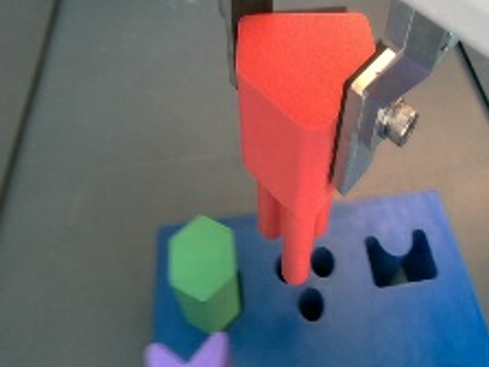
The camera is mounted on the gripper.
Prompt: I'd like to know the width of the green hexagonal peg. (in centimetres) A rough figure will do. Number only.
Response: 4

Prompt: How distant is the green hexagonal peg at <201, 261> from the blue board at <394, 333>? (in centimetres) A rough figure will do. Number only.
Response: 14

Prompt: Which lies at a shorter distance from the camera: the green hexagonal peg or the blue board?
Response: green hexagonal peg

